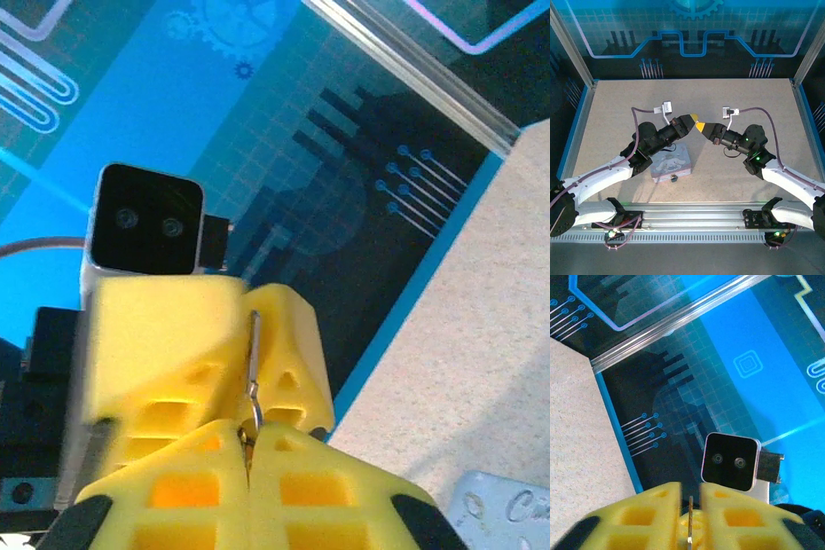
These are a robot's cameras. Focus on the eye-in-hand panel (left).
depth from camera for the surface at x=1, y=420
The depth is 128 millimeters.
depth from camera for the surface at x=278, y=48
The depth is 750 millimeters.
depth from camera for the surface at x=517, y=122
The depth is 790 millimeters.
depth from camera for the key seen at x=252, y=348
The depth is 91 millimeters.
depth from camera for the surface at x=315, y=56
The depth is 763 millimeters.
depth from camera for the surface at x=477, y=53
The depth is 708 millimeters.
